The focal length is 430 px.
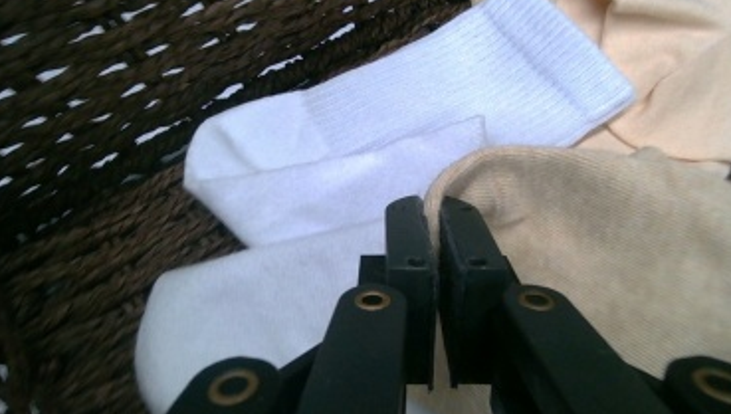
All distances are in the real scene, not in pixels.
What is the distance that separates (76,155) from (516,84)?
0.509ft

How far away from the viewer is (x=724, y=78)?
14.9 cm

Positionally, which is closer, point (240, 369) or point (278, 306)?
point (240, 369)

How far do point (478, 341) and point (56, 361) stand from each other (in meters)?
0.134

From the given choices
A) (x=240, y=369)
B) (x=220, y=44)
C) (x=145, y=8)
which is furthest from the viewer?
(x=220, y=44)

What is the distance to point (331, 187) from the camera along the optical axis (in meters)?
0.136

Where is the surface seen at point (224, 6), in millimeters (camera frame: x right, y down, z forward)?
(-42, -60, 131)

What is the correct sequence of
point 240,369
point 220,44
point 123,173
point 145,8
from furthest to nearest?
point 123,173 → point 220,44 → point 145,8 → point 240,369

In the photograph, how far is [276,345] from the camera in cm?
12.4

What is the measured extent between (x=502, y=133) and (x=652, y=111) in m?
0.056

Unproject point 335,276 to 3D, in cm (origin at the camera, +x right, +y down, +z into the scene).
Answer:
(-0.8, 2.0, 12.5)

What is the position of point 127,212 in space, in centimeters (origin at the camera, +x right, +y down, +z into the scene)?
(-8.4, 0.2, 15.5)

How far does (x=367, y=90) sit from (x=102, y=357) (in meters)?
0.126

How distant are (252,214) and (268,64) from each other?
0.207 ft

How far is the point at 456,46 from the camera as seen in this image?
0.548 ft

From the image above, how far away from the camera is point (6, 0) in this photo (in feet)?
0.336

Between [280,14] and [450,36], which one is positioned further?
[450,36]

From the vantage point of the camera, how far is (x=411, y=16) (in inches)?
7.20

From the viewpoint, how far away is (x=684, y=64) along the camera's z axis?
0.493ft

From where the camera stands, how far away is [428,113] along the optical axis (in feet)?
0.515

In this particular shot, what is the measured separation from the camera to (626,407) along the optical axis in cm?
4.8

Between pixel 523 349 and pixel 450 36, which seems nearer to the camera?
pixel 523 349

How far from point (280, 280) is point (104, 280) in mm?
66
